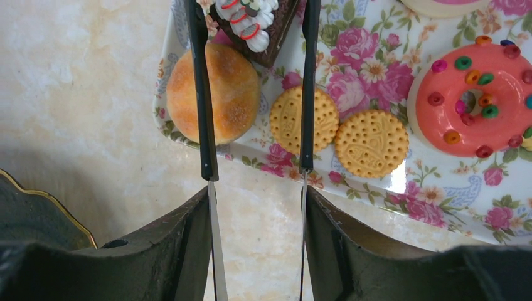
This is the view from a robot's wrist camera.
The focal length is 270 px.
To back the gripper away from the bun along the image's horizontal axis, should it move left or right?
=> Right.
Must the red doughnut go left or right to be in the horizontal centre of the picture?
=> Left.
Given that the red doughnut won't move, must the brown cake slice go left or right to reach it?
=> Right.
If the camera-carrying gripper advances 3 cm, do the fingertips travel past the point even with the brown cake slice? (yes/no)
=> No.
